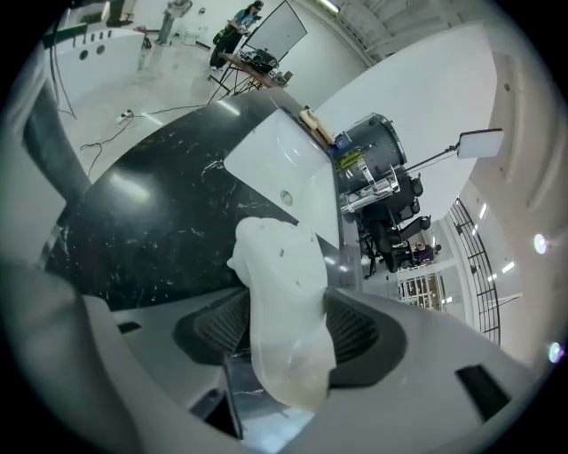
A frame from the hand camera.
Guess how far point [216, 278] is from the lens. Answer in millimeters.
Somewhere near 114 mm.
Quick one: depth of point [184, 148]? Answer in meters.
Approximately 0.127 m.
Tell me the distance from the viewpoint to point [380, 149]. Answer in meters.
Depth: 1.107 m.
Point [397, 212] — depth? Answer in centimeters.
It's about 156.5 cm away.
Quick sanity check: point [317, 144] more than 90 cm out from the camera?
No.
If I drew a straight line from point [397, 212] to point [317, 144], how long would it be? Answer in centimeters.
Roughly 178.9 cm.
